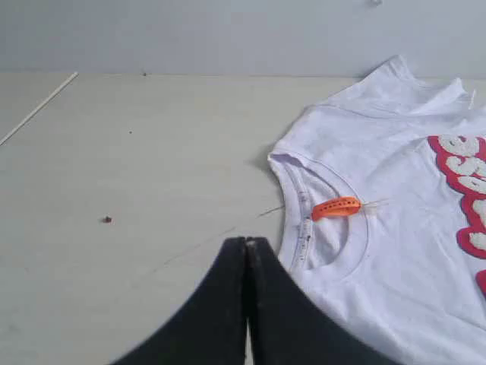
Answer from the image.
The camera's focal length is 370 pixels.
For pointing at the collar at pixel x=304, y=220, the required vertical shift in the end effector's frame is down.
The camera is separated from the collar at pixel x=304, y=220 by 37.3 cm.
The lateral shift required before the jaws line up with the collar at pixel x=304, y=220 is 6.1 cm right.
